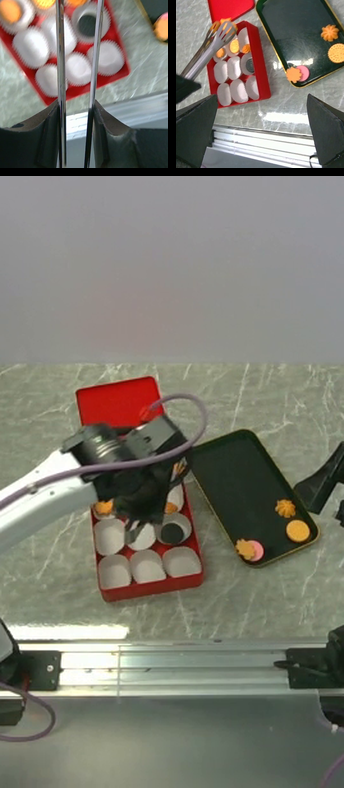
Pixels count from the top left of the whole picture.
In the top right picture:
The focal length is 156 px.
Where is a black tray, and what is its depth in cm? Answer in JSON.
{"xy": [295, 29], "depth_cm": 45.2}
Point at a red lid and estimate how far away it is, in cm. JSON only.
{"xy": [227, 1], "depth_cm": 59.0}
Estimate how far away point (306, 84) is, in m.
0.421
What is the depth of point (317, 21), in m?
0.422
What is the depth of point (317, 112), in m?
0.115
